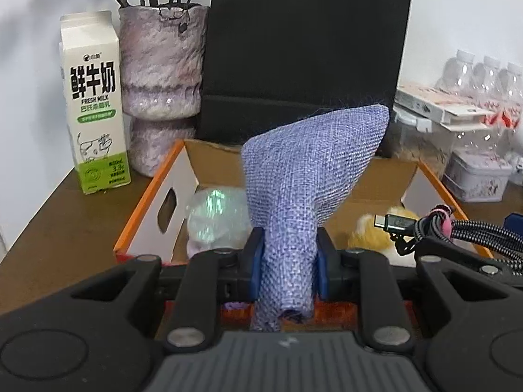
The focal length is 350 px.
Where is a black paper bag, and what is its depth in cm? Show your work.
Pixel: (306, 43)
Edges: (206, 40), (401, 64)
Size in pixels = √((401 − 206)² + (64 − 40)²) = 196 px
Physical size ≈ 24.8 cm
Distance = focal length × physical size / size in pixels = 350 × 24.8 / 196 = 44.3 cm
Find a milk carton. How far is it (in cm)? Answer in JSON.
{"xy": [95, 104], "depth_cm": 38.0}
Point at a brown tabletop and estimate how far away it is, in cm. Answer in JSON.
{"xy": [52, 231], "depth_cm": 33.5}
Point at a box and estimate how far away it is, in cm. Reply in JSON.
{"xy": [151, 207], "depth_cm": 31.2}
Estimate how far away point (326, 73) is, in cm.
43.7
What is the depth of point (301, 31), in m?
0.417
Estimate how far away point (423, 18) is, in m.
0.523
